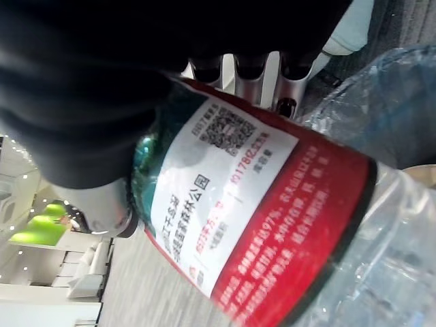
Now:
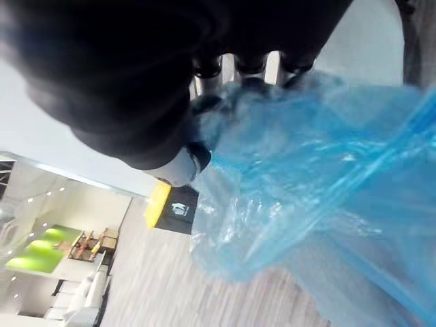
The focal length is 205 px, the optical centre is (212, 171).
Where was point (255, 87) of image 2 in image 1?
moved
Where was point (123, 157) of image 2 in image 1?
on the gripper
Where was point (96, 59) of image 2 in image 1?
on the gripper
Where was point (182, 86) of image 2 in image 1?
on the gripper
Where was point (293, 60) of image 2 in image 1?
on the gripper
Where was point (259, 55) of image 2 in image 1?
on the gripper
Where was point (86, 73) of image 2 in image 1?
on the gripper
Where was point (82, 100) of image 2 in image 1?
on the gripper
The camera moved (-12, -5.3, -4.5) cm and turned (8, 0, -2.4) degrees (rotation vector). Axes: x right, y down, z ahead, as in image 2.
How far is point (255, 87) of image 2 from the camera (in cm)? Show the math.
Match in image 1: it moved, so can't triangulate
Depth by eye ~ 9.7 cm
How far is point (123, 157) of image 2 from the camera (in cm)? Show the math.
Match in image 1: it moves with the camera, so can't triangulate
Depth by eye ~ 7.3 cm
